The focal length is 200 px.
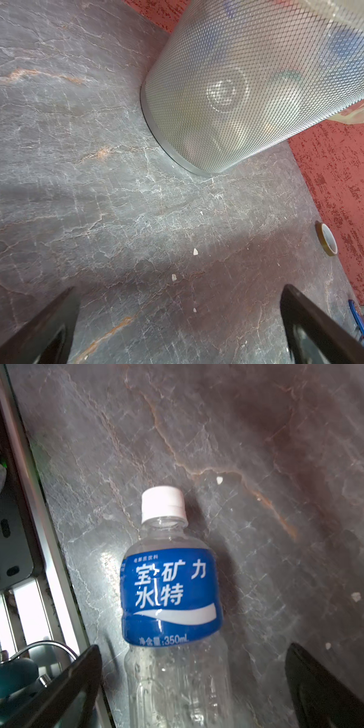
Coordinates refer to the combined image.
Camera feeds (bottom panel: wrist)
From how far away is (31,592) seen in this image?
0.176 m

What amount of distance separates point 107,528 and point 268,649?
162mm

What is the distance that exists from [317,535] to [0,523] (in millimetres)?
265

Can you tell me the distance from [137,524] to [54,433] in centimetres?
11.9

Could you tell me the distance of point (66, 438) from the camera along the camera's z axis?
0.197 m

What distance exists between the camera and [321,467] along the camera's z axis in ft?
0.577

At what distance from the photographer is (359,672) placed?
15.2cm

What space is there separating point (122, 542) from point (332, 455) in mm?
201

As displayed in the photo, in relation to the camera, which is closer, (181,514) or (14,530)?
(181,514)

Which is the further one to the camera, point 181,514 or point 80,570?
point 80,570

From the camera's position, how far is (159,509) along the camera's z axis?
132 millimetres

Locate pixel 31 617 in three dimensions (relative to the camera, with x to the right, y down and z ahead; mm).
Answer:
(-122, 54, 174)

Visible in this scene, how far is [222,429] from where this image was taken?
0.615ft

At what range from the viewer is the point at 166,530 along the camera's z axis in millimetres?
133

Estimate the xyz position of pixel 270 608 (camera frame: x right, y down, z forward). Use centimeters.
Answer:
(7.1, 4.7, 16.3)

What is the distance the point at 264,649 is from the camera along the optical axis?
0.159 metres

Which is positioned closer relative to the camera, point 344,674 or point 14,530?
point 344,674
